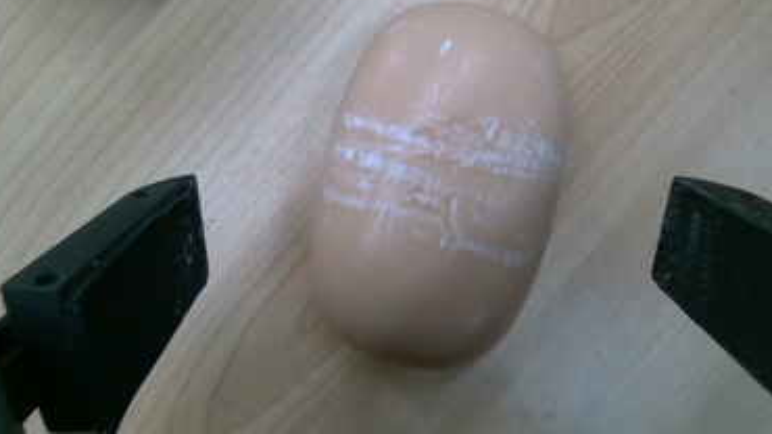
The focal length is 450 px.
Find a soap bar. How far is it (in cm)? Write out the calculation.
Position in the image: (443, 178)
Edge pixels: (411, 356), (471, 5)
Apparent span = √((471 - 411)² + (356 - 5)²) = 356 px
Real span ≈ 9.0 cm
Distance = focal length × real span / apparent span = 450 × 9.0 / 356 = 11.4 cm
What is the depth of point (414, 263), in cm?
10.5
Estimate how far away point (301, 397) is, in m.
0.129
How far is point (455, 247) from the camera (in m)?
0.104
